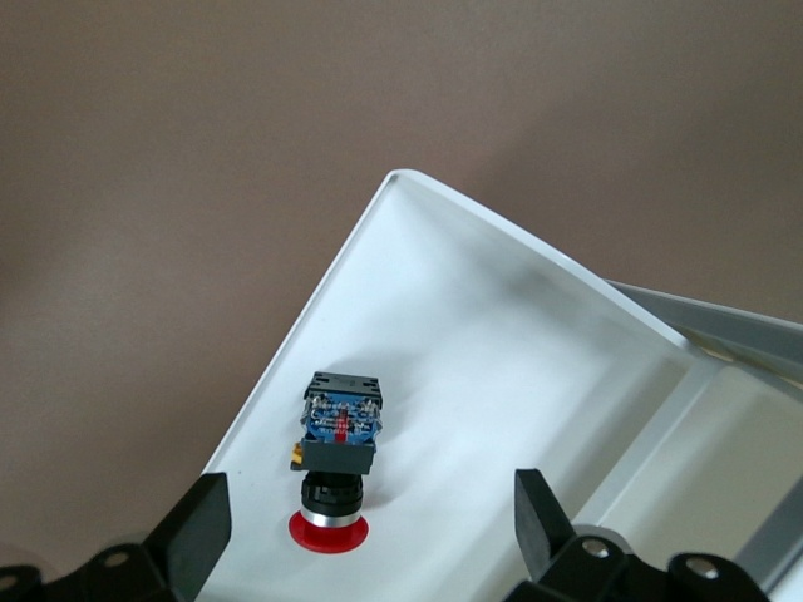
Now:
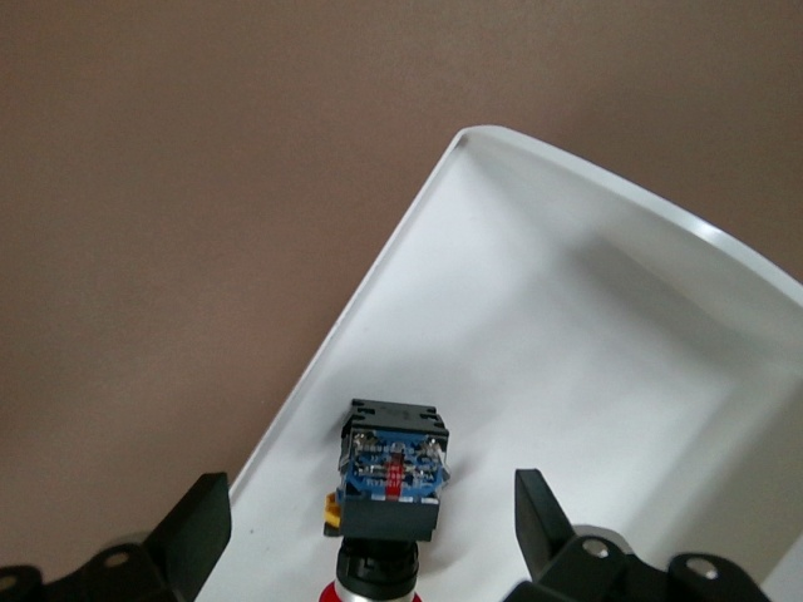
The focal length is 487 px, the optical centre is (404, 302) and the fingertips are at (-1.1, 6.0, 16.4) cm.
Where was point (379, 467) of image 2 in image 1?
[330, 419]
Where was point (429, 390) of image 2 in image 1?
[372, 365]
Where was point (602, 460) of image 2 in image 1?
[511, 418]
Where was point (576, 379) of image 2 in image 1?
[488, 357]
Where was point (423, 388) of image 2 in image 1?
[368, 363]
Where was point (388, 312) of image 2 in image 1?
[340, 306]
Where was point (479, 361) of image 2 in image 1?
[411, 343]
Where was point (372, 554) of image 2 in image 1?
[326, 483]
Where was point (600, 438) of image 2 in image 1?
[508, 401]
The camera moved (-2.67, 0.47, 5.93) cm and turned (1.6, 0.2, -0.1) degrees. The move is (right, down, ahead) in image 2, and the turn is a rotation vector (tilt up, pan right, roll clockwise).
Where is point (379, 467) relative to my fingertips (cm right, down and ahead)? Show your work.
Same point in image 1: (330, 419)
Lens distortion: small
Corrected for the turn = (330, 419) rotated by (-1.6, -0.2, 0.1) degrees = (328, 433)
Disparity in x = 328 − 379 = -51 px
Pixels from centre = 328 − 404 = -76 px
Depth = (focal length × move right − pixels from centre × move ahead) / disparity = (487 × (-2.67) − (-76) × 5.93) / (-51) = (-1300.29 − (-450.68)) / (-51) = -849.61 / (-51) = 16.7 cm
Right of the camera = (x − centre x) × depth / focal length = (379 − 404) × 16.7 / 487 = -0.9 cm
Down from the camera = (y − centre y) × depth / focal length = (467 − 302) × 16.7 / 487 = 5.7 cm
From the fingertips = (right, down, depth) − fingertips = (-0.9, 5.7, 16.7) − (-1.1, 6.0, 16.4) = (0.2, -0.3, 0.3) cm
Would the fingertips close on that exact spot? yes
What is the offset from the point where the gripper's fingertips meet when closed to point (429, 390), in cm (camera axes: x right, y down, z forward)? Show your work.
Same point in image 1: (372, 365)
Lens distortion: small
Corrected for the turn = (372, 365) rotated by (-1.6, -0.2, 0.1) degrees = (370, 379)
Disparity in x = 370 − 429 = -59 px
Pixels from centre = 370 − 404 = -34 px
Depth = (focal length × move right − pixels from centre × move ahead) / disparity = (487 × (-2.67) − (-34) × 5.93) / (-59) = (-1300.29 − (-201.62)) / (-59) = -1098.67 / (-59) = 18.6 cm
Right of the camera = (x − centre x) × depth / focal length = (429 − 404) × 18.6 / 487 = 1.0 cm
Down from the camera = (y − centre y) × depth / focal length = (390 − 302) × 18.6 / 487 = 3.4 cm
From the fingertips = (right, down, depth) − fingertips = (1.0, 3.4, 18.6) − (-1.1, 6.0, 16.4) = (2.1, -2.6, 2.2) cm
Would the fingertips close on that exact spot? no
